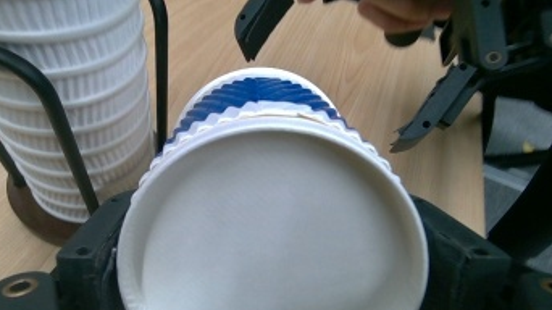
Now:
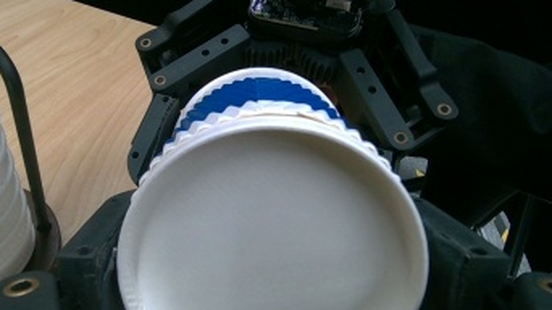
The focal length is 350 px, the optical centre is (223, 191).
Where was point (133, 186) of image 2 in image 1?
hidden
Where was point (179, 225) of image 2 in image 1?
moved
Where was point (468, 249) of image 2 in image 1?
on the gripper
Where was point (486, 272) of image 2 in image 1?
on the gripper
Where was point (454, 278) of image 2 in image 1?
on the gripper
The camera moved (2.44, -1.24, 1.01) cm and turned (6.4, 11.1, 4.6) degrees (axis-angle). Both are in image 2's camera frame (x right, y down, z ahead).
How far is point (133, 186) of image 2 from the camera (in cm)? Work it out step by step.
In image 1: hidden, so can't triangulate
Depth ≈ 27.5 cm
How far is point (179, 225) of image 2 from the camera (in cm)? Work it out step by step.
In image 1: it moved, so can't triangulate
Depth ≈ 7.0 cm
